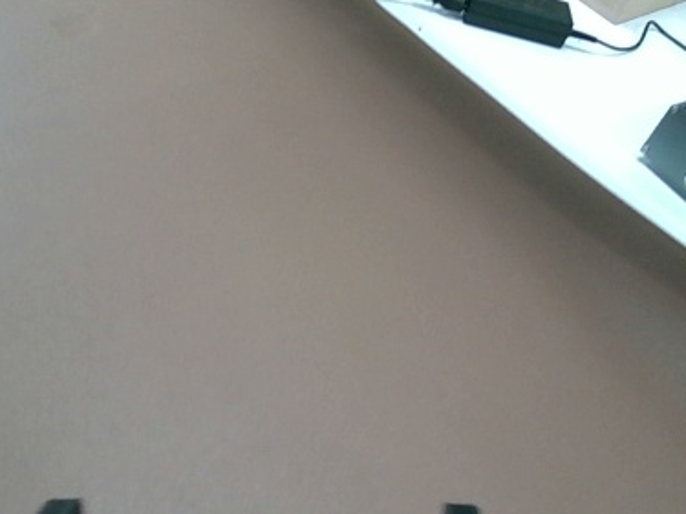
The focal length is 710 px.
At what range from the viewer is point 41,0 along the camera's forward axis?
22.01 inches

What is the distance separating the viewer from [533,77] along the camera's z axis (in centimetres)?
66.3

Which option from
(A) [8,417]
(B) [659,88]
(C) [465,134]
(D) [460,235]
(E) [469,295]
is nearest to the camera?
(A) [8,417]

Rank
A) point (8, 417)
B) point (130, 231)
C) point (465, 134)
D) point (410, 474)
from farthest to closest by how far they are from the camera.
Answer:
point (465, 134)
point (130, 231)
point (410, 474)
point (8, 417)

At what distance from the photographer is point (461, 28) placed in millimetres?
692

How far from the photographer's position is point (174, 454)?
0.346 metres

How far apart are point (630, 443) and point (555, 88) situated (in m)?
0.360

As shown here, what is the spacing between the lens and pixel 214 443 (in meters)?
0.354

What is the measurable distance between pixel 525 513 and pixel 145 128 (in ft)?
1.129

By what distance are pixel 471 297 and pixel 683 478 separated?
157 mm

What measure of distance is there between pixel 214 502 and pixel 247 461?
0.086 feet

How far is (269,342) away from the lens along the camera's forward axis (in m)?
0.401

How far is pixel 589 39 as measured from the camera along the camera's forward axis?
72.0 cm

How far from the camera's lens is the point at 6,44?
20.30 inches

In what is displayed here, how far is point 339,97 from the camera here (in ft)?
1.852

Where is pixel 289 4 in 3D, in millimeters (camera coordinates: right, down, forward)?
(-49, -228, 638)

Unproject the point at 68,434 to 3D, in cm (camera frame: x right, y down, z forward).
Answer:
(-13.5, 8.7, 34.0)

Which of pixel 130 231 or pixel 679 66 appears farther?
pixel 679 66

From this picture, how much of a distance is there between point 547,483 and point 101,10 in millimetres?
484

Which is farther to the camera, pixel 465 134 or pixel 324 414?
pixel 465 134

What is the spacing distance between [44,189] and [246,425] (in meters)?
0.201

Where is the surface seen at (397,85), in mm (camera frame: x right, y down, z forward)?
(45, -143, 594)

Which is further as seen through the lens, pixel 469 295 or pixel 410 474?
pixel 469 295
